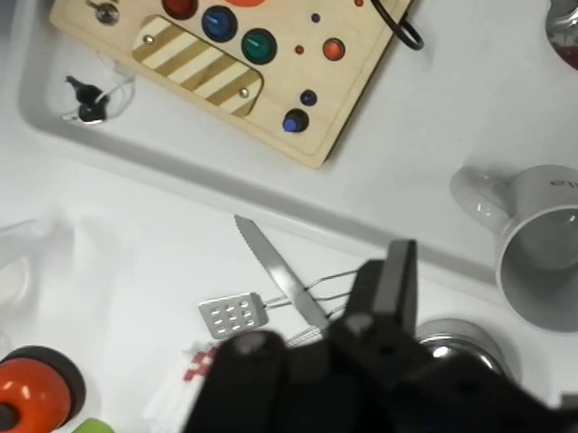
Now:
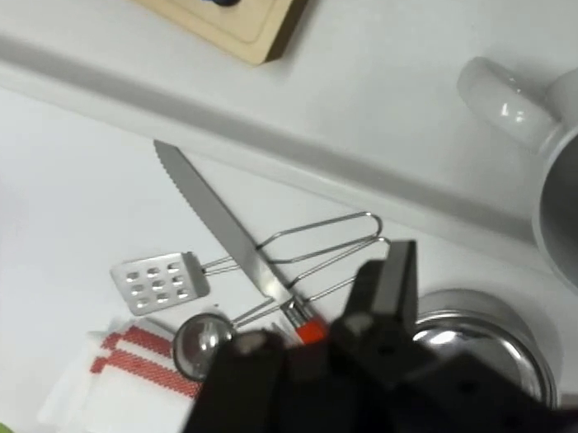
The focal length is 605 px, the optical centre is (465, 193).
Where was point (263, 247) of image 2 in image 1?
[309, 288]
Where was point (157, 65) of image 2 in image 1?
[240, 164]
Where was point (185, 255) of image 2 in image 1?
[252, 294]
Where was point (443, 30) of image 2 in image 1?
[439, 143]
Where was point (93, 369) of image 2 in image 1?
[185, 378]
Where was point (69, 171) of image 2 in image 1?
[172, 235]
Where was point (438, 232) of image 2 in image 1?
[435, 279]
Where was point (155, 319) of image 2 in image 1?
hidden
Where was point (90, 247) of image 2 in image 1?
[182, 289]
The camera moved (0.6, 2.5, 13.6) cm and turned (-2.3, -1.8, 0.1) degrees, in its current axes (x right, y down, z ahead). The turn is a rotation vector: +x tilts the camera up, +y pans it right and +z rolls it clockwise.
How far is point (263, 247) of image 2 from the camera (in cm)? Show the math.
Match in image 1: (309, 288)
Lens distortion: small
With the camera's turn undone = (309, 288) rotated by (2.3, 1.8, -0.1) degrees = (330, 263)
Parallax in x = 330 - 263 = 67 px
Pixels from centre = 330 - 465 = -135 px
Depth = (focal length * move right - pixels from centre * move ahead) / parallax = (605 * 0.6 - (-135) * 13.6) / 67 = (363 - (-1836)) / 67 = 2199 / 67 = 32.8 cm
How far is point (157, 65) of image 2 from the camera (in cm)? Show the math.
Match in image 1: (240, 164)
Lens distortion: small
With the camera's turn undone = (240, 164) rotated by (2.3, 1.8, -0.1) degrees = (261, 140)
Parallax in x = 261 - 157 = 104 px
Pixels from centre = 261 - 465 = -204 px
Depth = (focal length * move right - pixels from centre * move ahead) / parallax = (605 * 0.6 - (-204) * 13.6) / 104 = (363 - (-2774.4)) / 104 = 3137.4 / 104 = 30.2 cm
